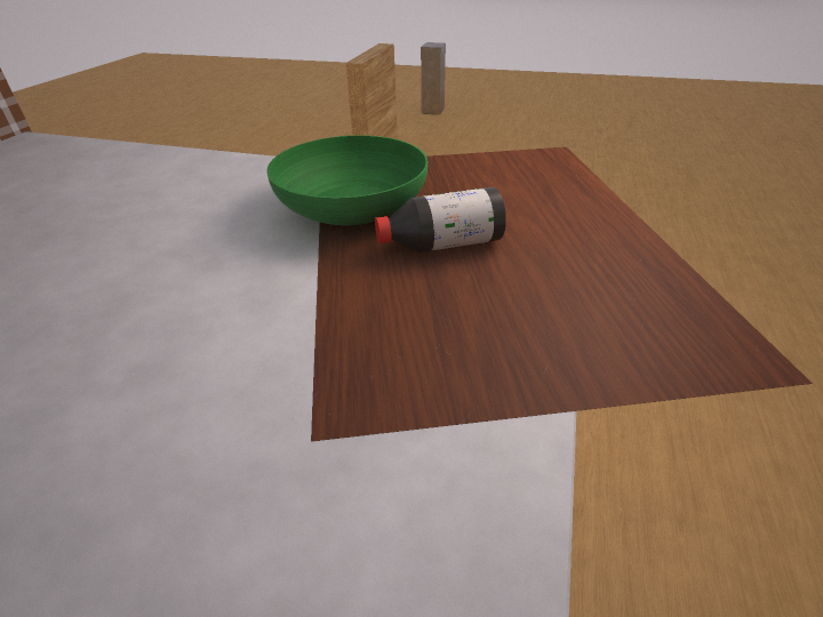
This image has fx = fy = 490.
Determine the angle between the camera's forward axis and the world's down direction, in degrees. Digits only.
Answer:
52
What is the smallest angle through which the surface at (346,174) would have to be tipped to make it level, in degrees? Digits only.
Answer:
36
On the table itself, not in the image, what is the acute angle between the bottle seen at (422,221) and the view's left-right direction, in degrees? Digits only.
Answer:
15
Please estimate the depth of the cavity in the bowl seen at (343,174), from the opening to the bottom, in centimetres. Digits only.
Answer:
5.9
